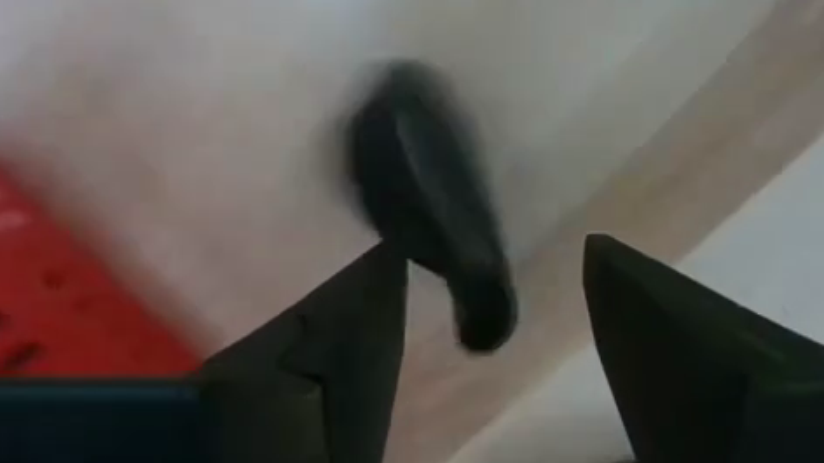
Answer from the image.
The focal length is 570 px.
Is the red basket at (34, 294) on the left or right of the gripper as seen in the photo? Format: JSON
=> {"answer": "left"}
